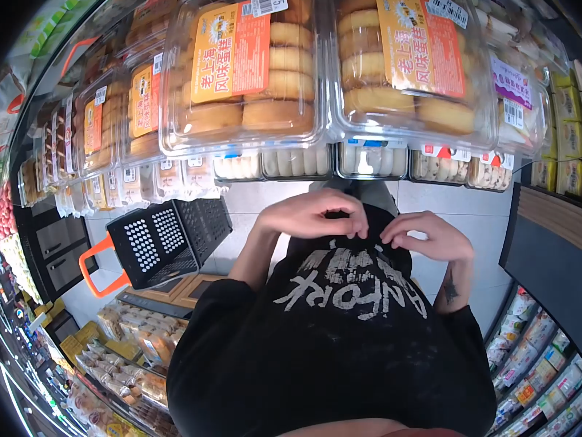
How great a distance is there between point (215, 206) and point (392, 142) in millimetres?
1027

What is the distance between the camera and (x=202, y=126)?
0.169 meters

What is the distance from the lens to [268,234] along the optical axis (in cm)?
29.9

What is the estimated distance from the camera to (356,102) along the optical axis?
14.6cm

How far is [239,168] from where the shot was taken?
0.557 meters

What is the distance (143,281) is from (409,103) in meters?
1.243

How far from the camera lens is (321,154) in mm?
436

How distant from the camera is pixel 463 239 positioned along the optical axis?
255 mm

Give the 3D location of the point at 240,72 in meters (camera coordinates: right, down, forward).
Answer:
(-0.041, -0.115, 0.147)

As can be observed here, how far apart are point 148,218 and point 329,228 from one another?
1196 mm

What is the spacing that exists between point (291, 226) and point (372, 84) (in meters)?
0.183

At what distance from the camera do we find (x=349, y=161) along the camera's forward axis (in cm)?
42.6

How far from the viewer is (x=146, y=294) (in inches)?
44.34

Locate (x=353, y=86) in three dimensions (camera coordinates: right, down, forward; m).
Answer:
(0.046, -0.101, 0.143)

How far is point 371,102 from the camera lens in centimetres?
14.3

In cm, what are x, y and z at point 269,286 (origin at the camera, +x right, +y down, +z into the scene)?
(-3.0, 9.5, 30.3)

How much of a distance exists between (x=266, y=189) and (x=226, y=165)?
0.676 metres
